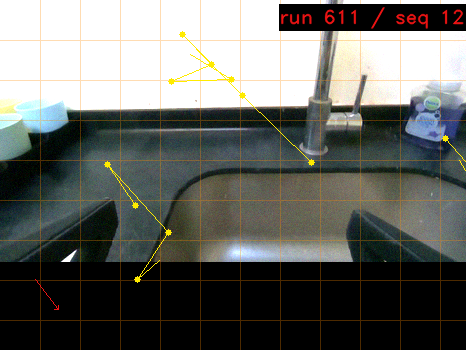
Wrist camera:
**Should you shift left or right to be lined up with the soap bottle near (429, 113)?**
Right.

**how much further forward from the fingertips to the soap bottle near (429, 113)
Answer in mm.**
294 millimetres.

